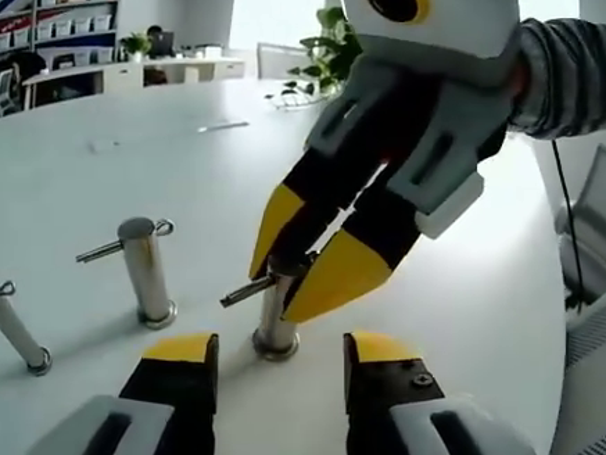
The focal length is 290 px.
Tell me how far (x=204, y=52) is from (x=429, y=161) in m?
3.980

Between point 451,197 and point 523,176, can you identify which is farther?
point 523,176

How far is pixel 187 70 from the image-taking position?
2954 mm

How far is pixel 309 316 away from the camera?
4.70 inches

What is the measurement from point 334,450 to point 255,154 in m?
0.365

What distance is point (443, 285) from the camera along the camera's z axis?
0.224 meters

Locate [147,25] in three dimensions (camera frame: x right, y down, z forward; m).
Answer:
(-2.633, -3.497, 3.672)

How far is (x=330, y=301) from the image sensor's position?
0.116m

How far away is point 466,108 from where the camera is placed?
0.331 feet

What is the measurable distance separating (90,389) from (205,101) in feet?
2.345

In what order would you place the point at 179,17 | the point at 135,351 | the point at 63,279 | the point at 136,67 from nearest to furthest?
the point at 135,351
the point at 63,279
the point at 136,67
the point at 179,17

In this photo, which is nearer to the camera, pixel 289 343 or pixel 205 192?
pixel 289 343

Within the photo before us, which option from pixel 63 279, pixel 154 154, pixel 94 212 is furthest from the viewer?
pixel 154 154

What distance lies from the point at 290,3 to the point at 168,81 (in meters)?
1.871

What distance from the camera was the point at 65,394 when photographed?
0.095 m

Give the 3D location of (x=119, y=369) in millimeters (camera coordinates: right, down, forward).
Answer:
(-95, 79, 121)

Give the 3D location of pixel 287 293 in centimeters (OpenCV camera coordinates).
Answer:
(-0.6, 2.9, 12.5)

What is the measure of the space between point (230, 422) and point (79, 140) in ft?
1.573

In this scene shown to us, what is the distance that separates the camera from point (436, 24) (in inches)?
3.08

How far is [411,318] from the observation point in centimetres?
19.1

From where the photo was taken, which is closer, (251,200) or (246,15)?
(251,200)

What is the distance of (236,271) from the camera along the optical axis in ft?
0.671

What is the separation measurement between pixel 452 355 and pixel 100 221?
0.300 m
